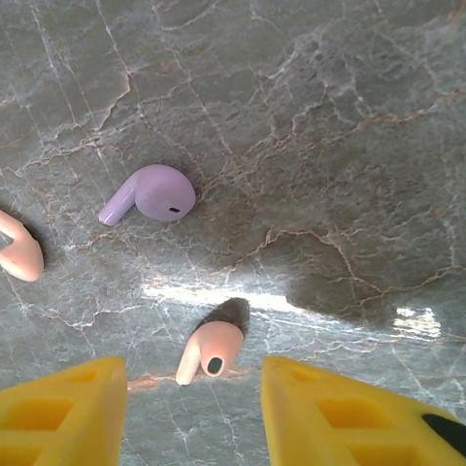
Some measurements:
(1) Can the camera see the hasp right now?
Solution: No.
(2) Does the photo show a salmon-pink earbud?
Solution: Yes.
